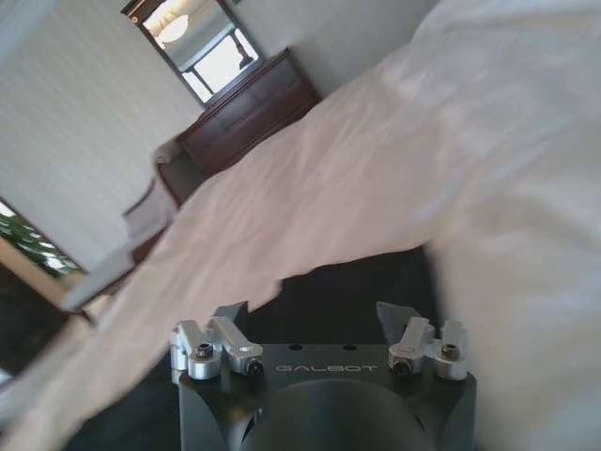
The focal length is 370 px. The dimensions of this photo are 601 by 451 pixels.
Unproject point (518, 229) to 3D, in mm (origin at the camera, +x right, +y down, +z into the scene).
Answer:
(185, 1, 304)

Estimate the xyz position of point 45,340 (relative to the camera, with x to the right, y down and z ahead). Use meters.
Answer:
(-2.923, 1.305, 4.244)

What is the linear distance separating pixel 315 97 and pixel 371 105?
209.4 centimetres

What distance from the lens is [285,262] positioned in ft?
1.650

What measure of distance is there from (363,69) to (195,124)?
150.6cm

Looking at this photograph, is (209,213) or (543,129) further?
(209,213)

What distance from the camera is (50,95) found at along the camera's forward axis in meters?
3.335

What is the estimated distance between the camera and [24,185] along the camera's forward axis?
147.29 inches

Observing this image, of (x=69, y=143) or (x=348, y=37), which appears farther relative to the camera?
(x=69, y=143)

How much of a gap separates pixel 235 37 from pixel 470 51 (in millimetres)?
2846

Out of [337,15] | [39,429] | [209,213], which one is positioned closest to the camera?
[39,429]

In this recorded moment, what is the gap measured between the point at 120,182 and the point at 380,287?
12.720ft

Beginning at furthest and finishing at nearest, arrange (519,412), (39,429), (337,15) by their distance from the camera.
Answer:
1. (337,15)
2. (39,429)
3. (519,412)

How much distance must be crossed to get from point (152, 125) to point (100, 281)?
1.518m

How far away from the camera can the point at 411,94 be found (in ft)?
2.320

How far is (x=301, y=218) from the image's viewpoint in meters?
0.589

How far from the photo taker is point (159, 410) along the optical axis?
15.66 inches

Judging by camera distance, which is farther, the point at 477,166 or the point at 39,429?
the point at 39,429

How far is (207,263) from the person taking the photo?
71.1cm

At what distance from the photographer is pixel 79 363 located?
2.289 feet

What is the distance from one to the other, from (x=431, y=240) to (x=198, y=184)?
10.224 ft

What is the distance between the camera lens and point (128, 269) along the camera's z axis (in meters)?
3.170

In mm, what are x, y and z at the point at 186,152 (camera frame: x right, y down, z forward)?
(-931, -643, 3105)
